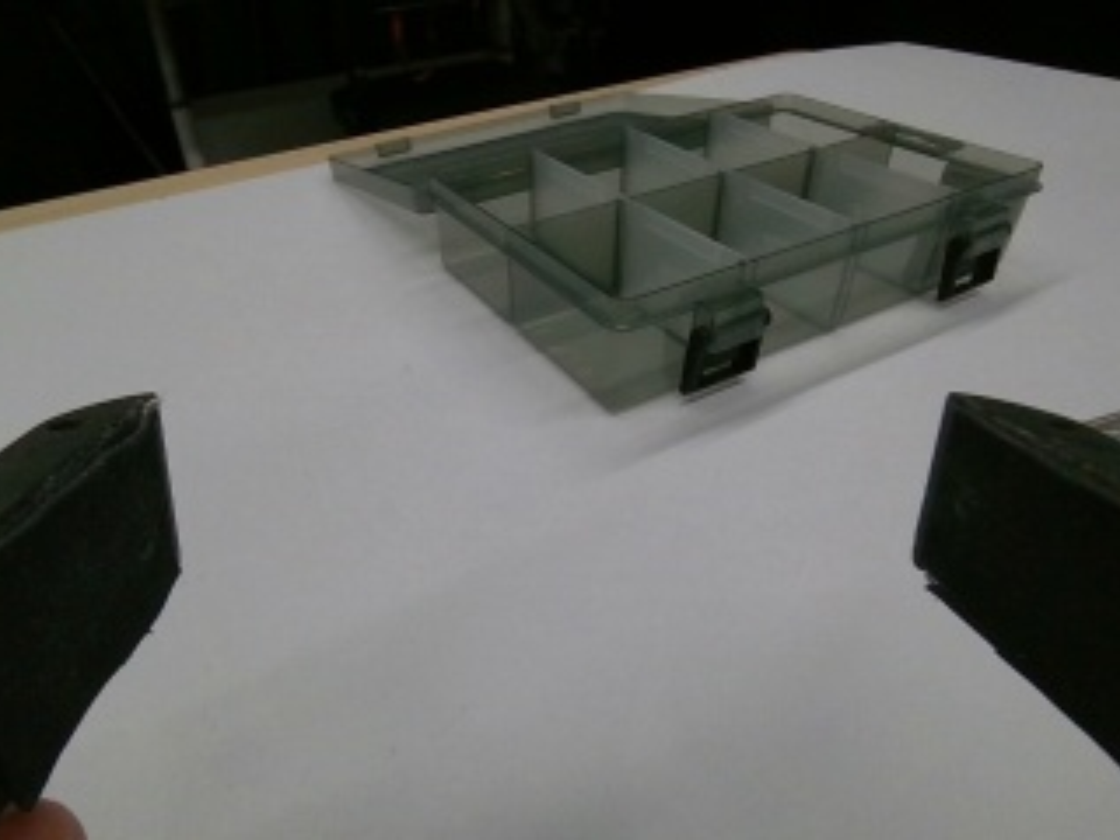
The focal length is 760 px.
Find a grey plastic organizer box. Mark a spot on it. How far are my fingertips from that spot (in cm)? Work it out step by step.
Where the fingertips would meet: pixel (561, 433), depth ≈ 11.2 cm
Grey plastic organizer box: pixel (677, 229), depth ≈ 25.5 cm
Ahead = object depth - fingertip depth = 25.5 - 11.2 = 14.3 cm
Right of the fingertips ≈ 5.2 cm
Down from the fingertips ≈ -6.6 cm
Distance = sqrt(ahead^2 + right^2 + down^2) = sqrt(14.3^2 + 5.2^2 + (-6.6)^2) = 16.6 cm
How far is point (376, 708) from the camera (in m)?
0.162
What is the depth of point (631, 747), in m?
0.152
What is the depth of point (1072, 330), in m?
0.268
